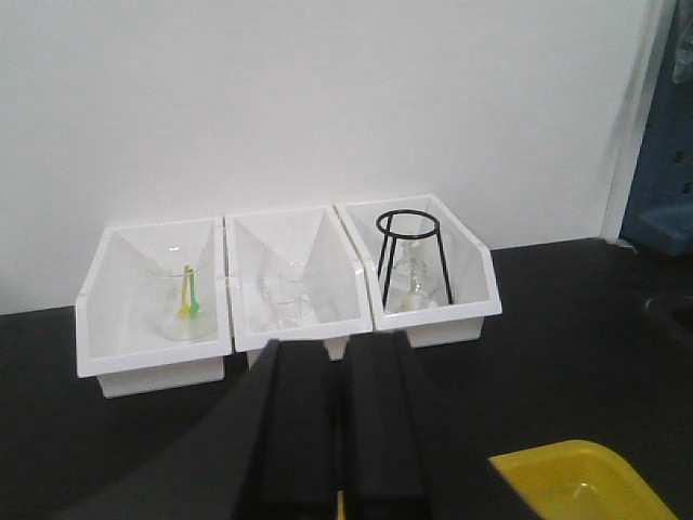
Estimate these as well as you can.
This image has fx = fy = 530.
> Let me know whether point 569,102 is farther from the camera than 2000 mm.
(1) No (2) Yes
(1)
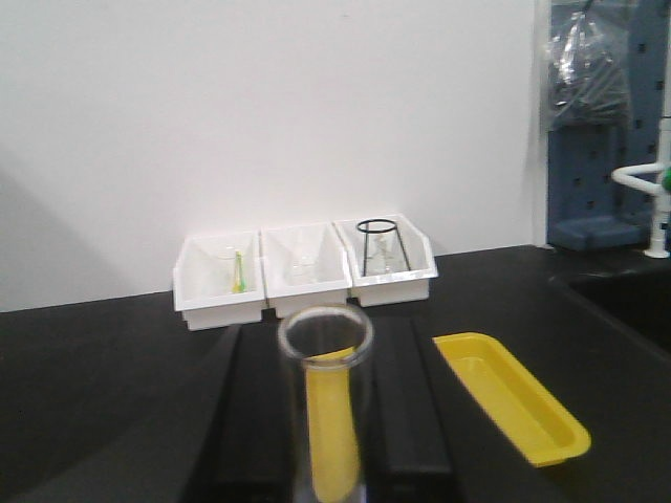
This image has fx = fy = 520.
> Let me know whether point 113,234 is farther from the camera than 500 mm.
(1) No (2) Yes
(2)
